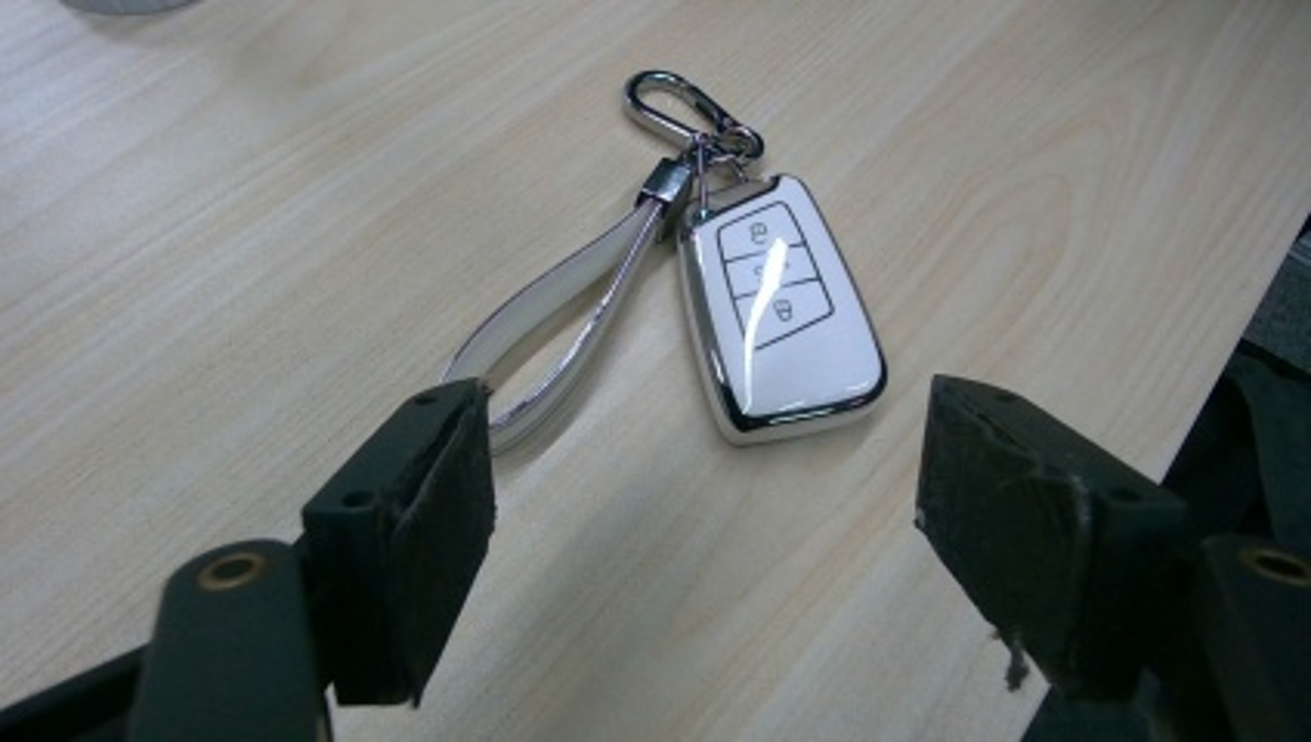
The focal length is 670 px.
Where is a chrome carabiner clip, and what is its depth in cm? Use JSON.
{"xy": [734, 143], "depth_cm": 19.1}
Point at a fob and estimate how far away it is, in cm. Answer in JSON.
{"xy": [793, 369], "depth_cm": 15.2}
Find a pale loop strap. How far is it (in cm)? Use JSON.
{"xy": [616, 248], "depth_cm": 16.8}
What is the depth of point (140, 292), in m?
0.162
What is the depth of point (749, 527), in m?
0.149
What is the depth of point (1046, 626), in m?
0.071
